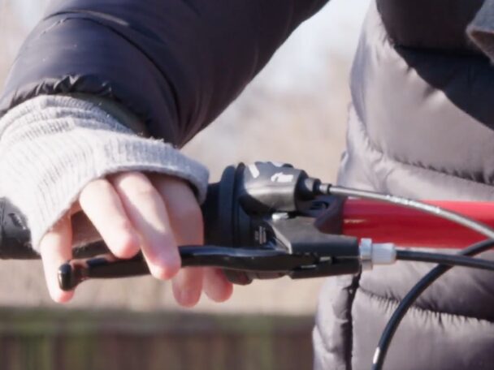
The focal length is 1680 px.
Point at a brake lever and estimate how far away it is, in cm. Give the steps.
Location: (190, 258)
Edge pixels: (58, 270), (317, 258)
Size in the image = √((317 - 58)² + (270 - 258)²) = 259 px
Actual size ≈ 13.0 cm
Depth = focal length · actual size / size in the image = 1680 · 13.0 / 259 = 84.3 cm
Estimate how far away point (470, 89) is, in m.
1.181
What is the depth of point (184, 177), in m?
0.890
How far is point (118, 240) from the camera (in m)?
0.834
